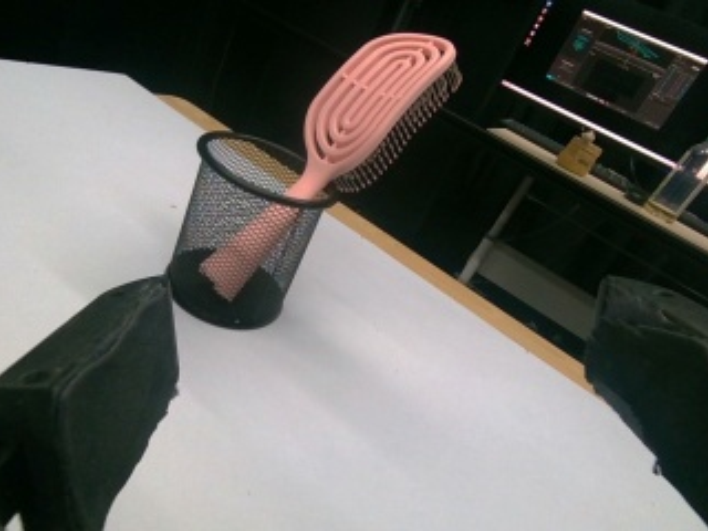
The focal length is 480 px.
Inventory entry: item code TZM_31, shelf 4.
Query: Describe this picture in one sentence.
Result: A pink hairbrush stands in a black mesh cup on a white surface between two dark gripper fingers, with a lit screen and bottles in the dim background.
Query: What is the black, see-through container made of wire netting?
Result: A mesh pen cup
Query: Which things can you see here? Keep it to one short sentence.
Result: I can see a pink hairbrush, a black mesh cup, a white tabletop, two dark gripper fingers, a screen and a couple of bottles.
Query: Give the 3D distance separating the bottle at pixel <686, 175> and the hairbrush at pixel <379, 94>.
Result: Around 1.17 m.
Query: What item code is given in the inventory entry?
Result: The item code is TZM_31.
